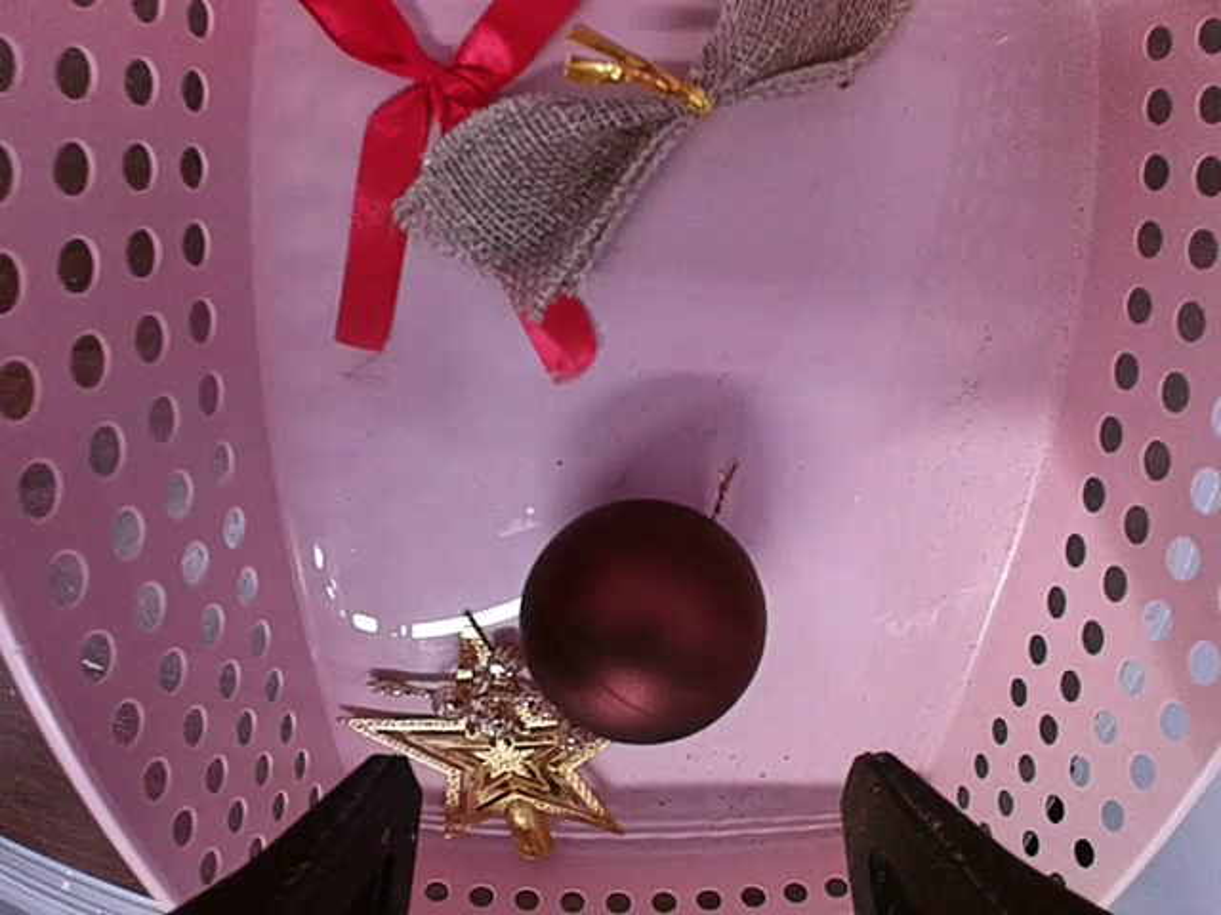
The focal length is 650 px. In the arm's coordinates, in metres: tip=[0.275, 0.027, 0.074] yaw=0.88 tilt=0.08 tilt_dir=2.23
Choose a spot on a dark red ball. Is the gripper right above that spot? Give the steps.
Dark red ball: pixel (643, 620)
Where the gripper would land: (627, 717)
Error right in the image ≈ 0.003 m
Error up in the image ≈ 0.020 m
Image right, in the arm's axes = (cos(yaw), sin(yaw)) = (cos(0.88), sin(0.88)) = (0.637, 0.771)
Image up, in the arm's axes = (-sin(yaw), cos(yaw)) = (-0.771, 0.637)
Move = error right · image right + error up · image up = 0.003 · (0.637, 0.771) + 0.020 · (-0.771, 0.637) = (-0.014, 0.015) m
Target = tip + move = (0.275, 0.027) + (-0.014, 0.015) = (0.261, 0.042) m
Distance to move = √((-0.014)² + 0.015²) = 0.021 m
Lined up (within 0.02 m)? 0.021 ≥ 0.02, so no
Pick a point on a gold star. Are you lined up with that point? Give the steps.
Gold star: pixel (493, 748)
Where the gripper would land: (627, 717)
Error right in the image ≈ -0.037 m
Error up in the image ≈ -0.048 m
Image right, in the arm's axes = (cos(yaw), sin(yaw)) = (cos(0.88), sin(0.88)) = (0.637, 0.771)
Image up, in the arm's axes = (-sin(yaw), cos(yaw)) = (-0.771, 0.637)
Move = error right · image right + error up · image up = -0.037 · (0.637, 0.771) + (-0.048) · (-0.771, 0.637) = (0.013, -0.059) m
Target = tip + move = (0.275, 0.027) + (0.013, -0.059) = (0.288, -0.032) m
Distance to move = √(0.013² + (-0.059)²) = 0.060 m
Lined up (within 0.02 m)? 0.060 ≥ 0.02, so no
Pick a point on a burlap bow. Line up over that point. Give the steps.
Burlap bow: pixel (573, 162)
Where the gripper would land: (627, 717)
Error right in the image ≈ -0.007 m
Error up in the image ≈ 0.095 m
Image right, in the arm's axes = (cos(yaw), sin(yaw)) = (cos(0.88), sin(0.88)) = (0.637, 0.771)
Image up, in the arm's axes = (-sin(yaw), cos(yaw)) = (-0.771, 0.637)
Move = error right · image right + error up · image up = -0.007 · (0.637, 0.771) + 0.095 · (-0.771, 0.637) = (-0.078, 0.055) m
Target = tip + move = (0.275, 0.027) + (-0.078, 0.055) = (0.197, 0.082) m
Distance to move = √((-0.078)² + 0.055²) = 0.095 m
Lined up to begin with (within 0.02 m)? 0.095 ≥ 0.02, so no
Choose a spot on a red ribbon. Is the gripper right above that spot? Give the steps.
Red ribbon: pixel (405, 143)
Where the gripper would land: (627, 717)
Error right in the image ≈ -0.041 m
Error up in the image ≈ 0.103 m
Image right, in the arm's axes = (cos(yaw), sin(yaw)) = (cos(0.88), sin(0.88)) = (0.637, 0.771)
Image up, in the arm's axes = (-sin(yaw), cos(yaw)) = (-0.771, 0.637)
Move = error right · image right + error up · image up = -0.041 · (0.637, 0.771) + 0.103 · (-0.771, 0.637) = (-0.106, 0.034) m
Target = tip + move = (0.275, 0.027) + (-0.106, 0.034) = (0.169, 0.061) m
Distance to move = √((-0.106)² + 0.034²) = 0.111 m
Lined up (within 0.02 m)? 0.111 ≥ 0.02, so no
